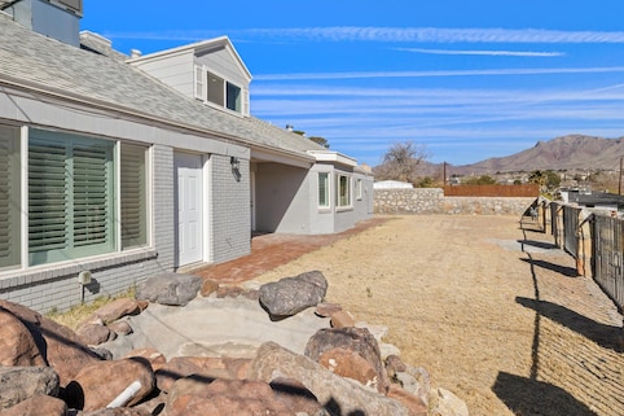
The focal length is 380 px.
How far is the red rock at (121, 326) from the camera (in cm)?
476.6
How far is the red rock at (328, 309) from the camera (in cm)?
505.9
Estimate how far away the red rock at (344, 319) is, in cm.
483.2
